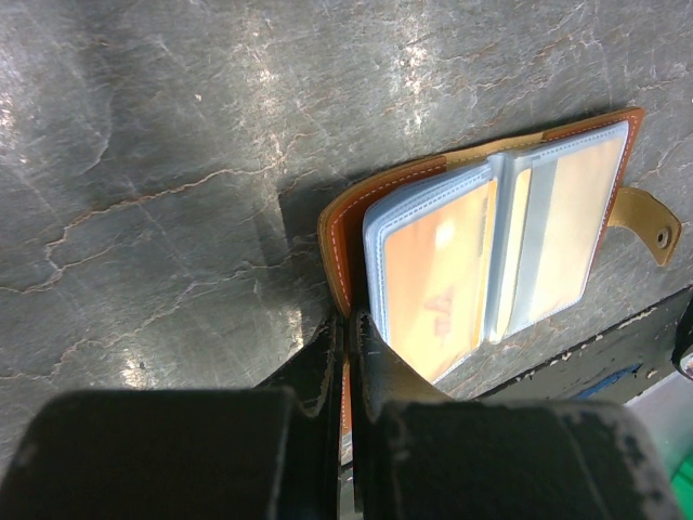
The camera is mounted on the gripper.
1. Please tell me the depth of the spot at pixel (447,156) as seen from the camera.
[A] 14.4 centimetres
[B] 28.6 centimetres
[A]
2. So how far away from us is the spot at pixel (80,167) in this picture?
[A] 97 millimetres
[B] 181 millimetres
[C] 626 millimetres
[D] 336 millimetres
[A]
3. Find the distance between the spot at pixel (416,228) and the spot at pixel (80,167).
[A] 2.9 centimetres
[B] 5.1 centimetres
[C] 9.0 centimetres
[C]
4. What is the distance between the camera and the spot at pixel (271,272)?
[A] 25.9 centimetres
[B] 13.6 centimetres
[B]
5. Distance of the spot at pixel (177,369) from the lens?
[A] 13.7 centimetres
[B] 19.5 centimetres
[A]
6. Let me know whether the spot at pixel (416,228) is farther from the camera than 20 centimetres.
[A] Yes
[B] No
[B]
